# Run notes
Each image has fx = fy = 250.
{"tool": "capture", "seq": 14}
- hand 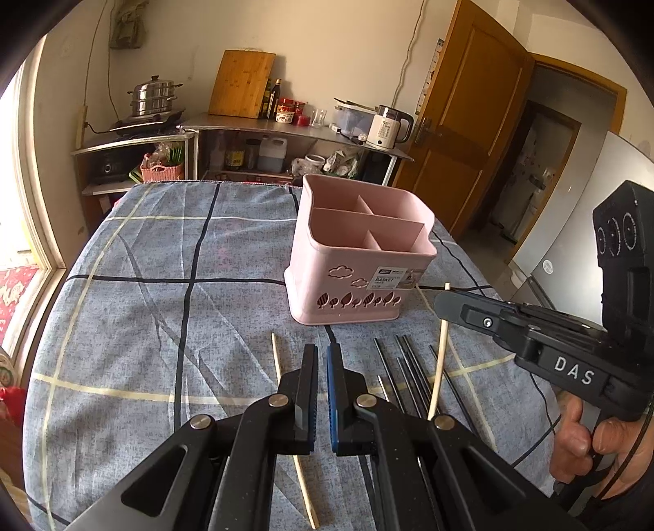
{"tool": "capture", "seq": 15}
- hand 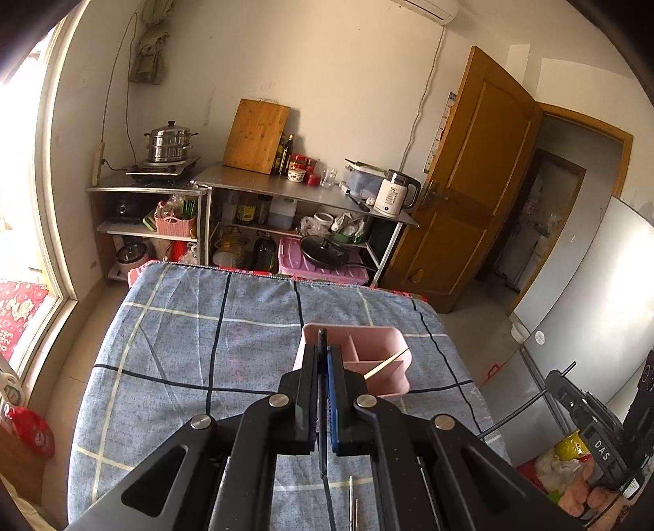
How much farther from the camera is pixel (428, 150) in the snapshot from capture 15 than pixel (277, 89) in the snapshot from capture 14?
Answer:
14.7 inches
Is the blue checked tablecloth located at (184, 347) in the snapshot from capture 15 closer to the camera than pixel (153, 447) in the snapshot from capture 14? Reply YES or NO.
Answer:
NO
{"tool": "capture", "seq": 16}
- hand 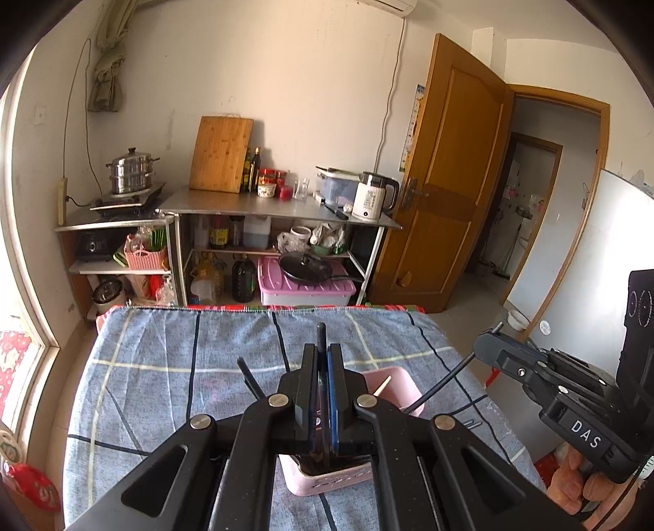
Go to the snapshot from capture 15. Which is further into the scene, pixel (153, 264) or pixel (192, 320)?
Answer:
Pixel (153, 264)
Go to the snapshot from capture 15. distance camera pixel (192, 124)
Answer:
~45.3 inches
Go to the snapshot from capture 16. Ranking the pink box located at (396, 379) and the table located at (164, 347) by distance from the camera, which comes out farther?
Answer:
The table
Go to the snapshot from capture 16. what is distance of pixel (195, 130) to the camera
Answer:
~43.1 inches
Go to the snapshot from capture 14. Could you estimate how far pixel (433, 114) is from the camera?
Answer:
~42.7 inches
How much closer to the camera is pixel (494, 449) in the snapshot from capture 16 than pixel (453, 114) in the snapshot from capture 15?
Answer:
28.5 inches
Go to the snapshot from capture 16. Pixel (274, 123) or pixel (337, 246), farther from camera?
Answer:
Pixel (337, 246)
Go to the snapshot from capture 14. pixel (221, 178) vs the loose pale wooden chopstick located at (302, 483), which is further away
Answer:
Pixel (221, 178)
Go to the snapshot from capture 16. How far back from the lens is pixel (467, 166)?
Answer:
~49.7 inches
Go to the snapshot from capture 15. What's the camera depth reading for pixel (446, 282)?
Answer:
~70.5 inches
